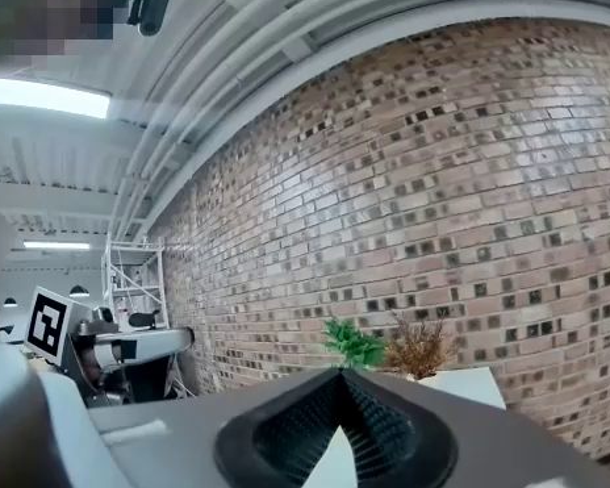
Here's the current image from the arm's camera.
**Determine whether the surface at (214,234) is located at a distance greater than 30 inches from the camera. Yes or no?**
Yes

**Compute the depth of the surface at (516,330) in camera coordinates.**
Roughly 39.3 centimeters.

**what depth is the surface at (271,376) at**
102.0 centimeters from the camera.

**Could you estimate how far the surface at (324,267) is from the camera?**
87.4 centimeters.

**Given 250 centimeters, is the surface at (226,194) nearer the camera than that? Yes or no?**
Yes

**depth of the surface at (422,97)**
Close to 67.9 centimeters.

